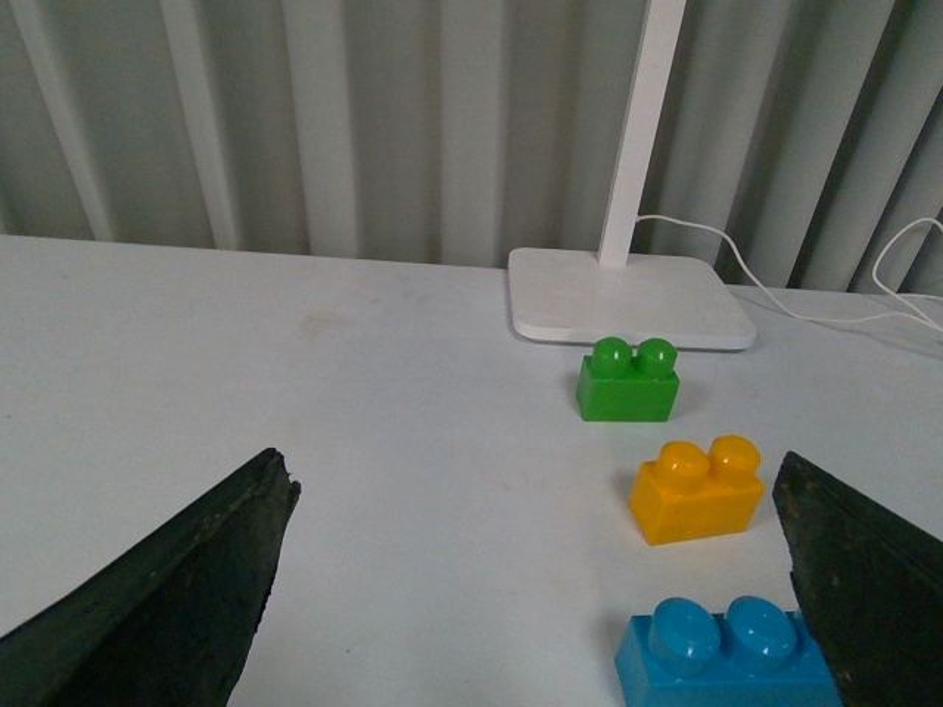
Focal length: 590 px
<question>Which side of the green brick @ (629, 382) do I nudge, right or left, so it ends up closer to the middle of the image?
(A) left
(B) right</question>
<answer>B</answer>
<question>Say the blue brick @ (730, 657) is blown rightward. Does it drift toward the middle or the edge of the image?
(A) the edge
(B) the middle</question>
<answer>A</answer>
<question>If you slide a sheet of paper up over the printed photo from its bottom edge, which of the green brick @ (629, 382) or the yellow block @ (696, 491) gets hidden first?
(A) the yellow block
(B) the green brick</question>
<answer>A</answer>
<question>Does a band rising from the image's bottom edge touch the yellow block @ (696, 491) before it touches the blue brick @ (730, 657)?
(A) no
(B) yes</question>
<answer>A</answer>
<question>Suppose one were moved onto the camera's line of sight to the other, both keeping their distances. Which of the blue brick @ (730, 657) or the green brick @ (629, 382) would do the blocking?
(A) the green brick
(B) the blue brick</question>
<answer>B</answer>
